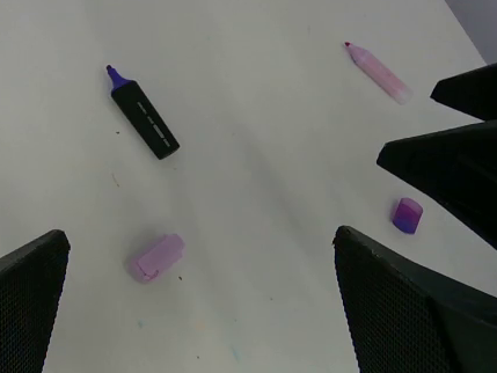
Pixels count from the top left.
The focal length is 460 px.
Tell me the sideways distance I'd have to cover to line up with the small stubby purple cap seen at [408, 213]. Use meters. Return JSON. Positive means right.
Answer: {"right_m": 0.214}
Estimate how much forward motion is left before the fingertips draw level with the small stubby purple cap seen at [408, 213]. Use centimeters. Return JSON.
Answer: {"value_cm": 19.0}
